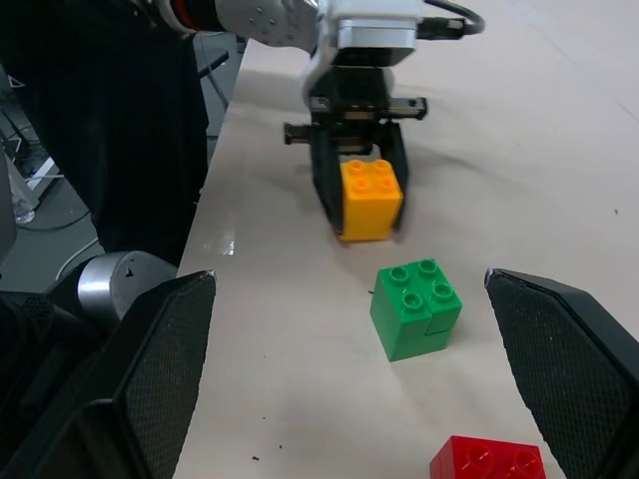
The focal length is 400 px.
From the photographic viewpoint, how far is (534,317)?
0.265ft

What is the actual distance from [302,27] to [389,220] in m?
0.158

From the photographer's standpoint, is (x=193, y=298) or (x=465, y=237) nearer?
(x=193, y=298)

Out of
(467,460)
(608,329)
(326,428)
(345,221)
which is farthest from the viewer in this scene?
(345,221)

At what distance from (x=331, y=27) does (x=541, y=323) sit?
0.181 m

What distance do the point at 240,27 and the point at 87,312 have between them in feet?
0.806

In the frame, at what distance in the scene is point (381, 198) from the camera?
21.6cm

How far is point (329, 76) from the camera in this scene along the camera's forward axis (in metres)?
0.233

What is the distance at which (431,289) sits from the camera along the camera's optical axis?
6.91 inches

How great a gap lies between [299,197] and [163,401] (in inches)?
8.52

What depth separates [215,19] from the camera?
307 millimetres

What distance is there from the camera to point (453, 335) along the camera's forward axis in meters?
0.203

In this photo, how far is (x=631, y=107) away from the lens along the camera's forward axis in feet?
1.248

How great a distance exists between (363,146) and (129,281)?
0.186m

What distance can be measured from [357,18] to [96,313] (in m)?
0.262

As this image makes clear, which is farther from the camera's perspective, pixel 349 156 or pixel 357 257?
pixel 349 156

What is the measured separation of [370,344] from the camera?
0.198 metres

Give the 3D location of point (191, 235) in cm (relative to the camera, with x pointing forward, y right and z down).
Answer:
(25.6, -8.0, -0.3)

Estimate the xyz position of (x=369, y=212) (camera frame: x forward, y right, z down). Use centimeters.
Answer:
(22.3, 3.1, -1.6)

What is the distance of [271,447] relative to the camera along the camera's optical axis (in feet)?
0.531

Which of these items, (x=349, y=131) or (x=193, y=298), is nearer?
(x=193, y=298)

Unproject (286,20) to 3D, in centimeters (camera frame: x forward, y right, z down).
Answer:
(28.3, -2.0, -15.9)

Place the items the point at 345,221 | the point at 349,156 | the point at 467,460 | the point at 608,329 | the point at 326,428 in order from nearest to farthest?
1. the point at 608,329
2. the point at 467,460
3. the point at 326,428
4. the point at 345,221
5. the point at 349,156
